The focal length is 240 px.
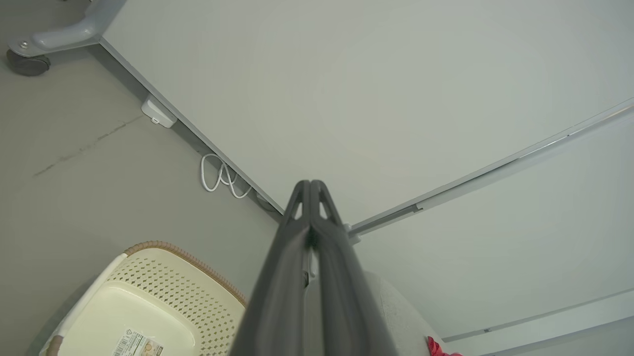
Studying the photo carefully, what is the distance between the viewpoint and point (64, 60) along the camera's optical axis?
0.549m

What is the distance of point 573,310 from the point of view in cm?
119.3

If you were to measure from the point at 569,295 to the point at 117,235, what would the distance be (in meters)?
1.929

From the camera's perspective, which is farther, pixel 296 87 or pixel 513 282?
pixel 513 282

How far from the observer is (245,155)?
30.35 inches

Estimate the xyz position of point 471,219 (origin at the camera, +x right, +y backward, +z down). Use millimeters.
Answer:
(578, -904, 186)

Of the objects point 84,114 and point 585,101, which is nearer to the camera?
point 84,114

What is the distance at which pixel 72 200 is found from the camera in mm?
445

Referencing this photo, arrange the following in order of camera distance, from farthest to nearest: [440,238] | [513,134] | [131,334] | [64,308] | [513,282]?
1. [513,282]
2. [440,238]
3. [513,134]
4. [131,334]
5. [64,308]

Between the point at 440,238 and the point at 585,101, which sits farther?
the point at 440,238

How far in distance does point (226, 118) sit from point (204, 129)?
8.4 cm

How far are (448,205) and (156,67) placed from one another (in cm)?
101.0

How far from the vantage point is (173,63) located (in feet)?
2.024

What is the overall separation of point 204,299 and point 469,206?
87.7 cm

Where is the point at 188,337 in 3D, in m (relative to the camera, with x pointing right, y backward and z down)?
(-0.267, -0.484, 0.346)

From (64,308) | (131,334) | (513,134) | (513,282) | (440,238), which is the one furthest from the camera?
(513,282)

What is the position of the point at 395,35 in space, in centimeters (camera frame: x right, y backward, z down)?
(18.4, -57.3, -32.4)

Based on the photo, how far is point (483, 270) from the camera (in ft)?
3.519

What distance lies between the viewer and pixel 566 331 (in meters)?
1.164

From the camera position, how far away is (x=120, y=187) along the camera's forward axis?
53.3cm

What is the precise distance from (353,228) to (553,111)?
0.719 metres

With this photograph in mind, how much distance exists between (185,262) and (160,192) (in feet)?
0.887

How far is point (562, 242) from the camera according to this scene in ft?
3.126
